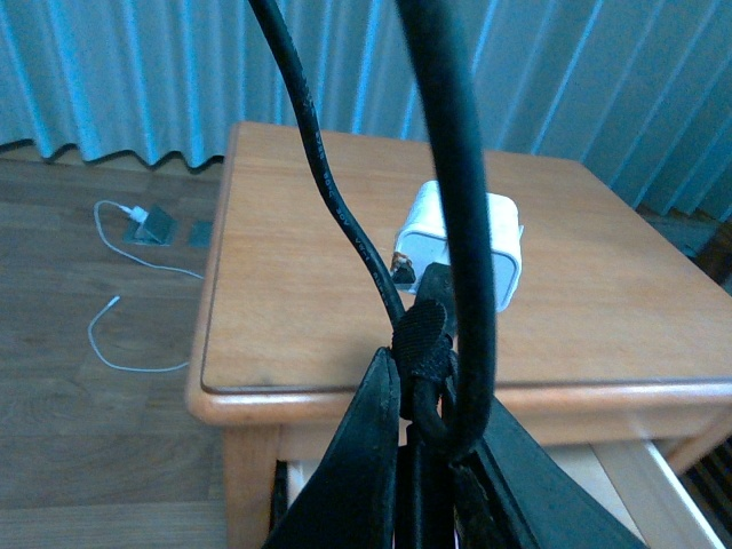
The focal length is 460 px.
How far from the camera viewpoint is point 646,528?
1.402ft

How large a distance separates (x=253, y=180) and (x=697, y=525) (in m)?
0.50

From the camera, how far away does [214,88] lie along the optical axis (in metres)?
1.31

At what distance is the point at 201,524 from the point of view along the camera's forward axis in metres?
0.67

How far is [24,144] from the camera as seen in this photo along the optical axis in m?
1.35

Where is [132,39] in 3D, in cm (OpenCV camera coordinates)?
(-60.1, -62.3, 116.4)

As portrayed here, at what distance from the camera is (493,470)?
63 millimetres

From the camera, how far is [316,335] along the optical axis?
0.30 metres

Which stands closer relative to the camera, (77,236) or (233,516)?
(233,516)

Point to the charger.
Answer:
(506, 238)

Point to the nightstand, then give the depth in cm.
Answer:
(572, 308), 38.0 cm

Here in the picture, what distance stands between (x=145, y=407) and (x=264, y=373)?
64.5 centimetres

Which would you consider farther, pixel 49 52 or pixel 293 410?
pixel 49 52

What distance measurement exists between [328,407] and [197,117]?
4.242 feet

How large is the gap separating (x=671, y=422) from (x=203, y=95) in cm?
135.5

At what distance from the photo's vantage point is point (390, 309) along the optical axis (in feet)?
0.41

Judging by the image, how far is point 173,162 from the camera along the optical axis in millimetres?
1472

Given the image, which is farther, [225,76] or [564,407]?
[225,76]

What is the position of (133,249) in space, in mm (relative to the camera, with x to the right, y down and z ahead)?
(-568, -77, 1111)
